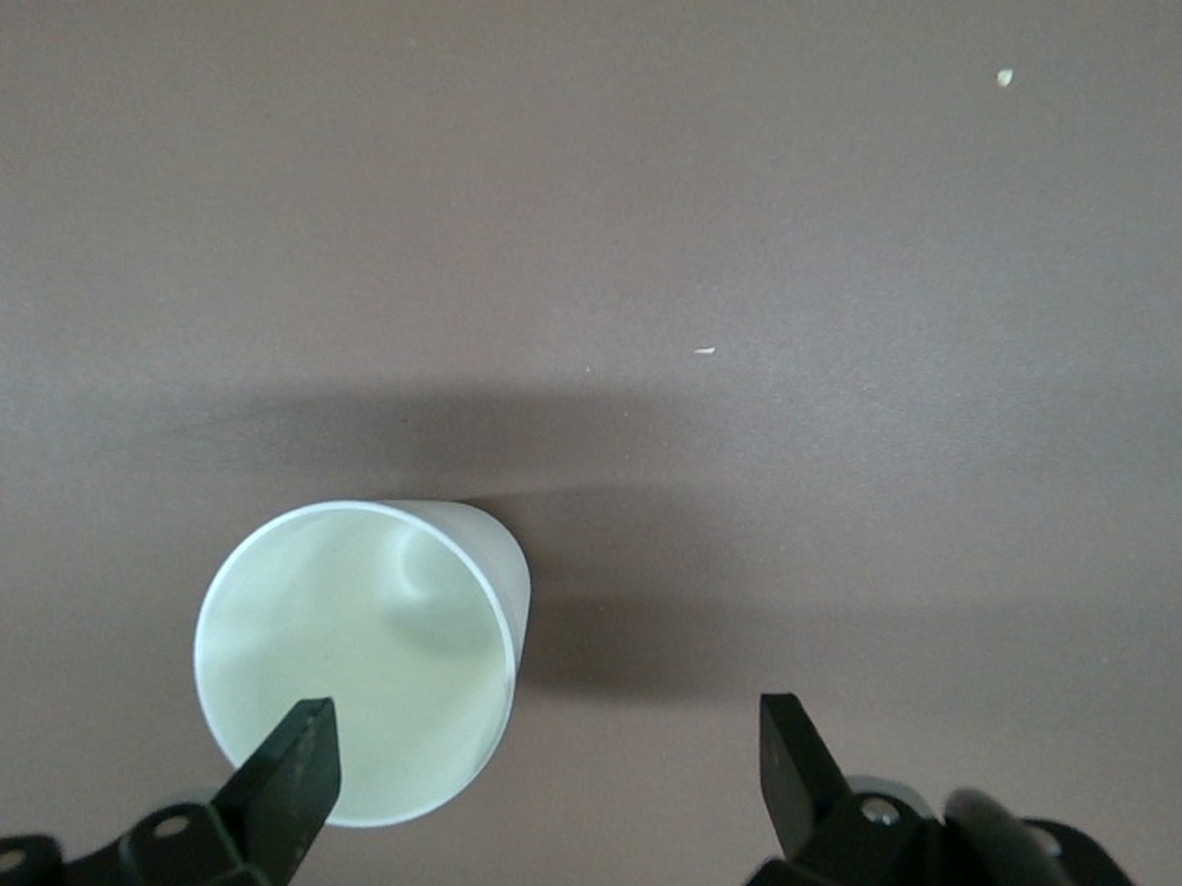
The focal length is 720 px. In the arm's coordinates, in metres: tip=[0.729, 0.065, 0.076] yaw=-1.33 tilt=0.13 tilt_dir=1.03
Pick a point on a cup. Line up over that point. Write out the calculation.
Cup: at (388, 608)
Where the gripper would land: (582, 616)
Error right in the picture ≈ -0.066 m
Error up in the picture ≈ 0.003 m
Picture right, in the arm's axes = (cos(yaw), sin(yaw)) = (cos(-1.33), sin(-1.33)) = (0.238, -0.971)
Picture up, in the arm's axes = (-sin(yaw), cos(yaw)) = (0.971, 0.238)
Move = error right × picture right + error up × picture up = -0.066 × (0.238, -0.971) + 0.003 × (0.971, 0.238) = (-0.013, 0.065) m
Goal = tip + move = (0.729, 0.065) + (-0.013, 0.065) = (0.716, 0.130) m
Distance to move = √((-0.013)² + 0.065²) = 0.066 m
Lined up before the move (within 0.02 m)? 0.066 ≥ 0.02, so no
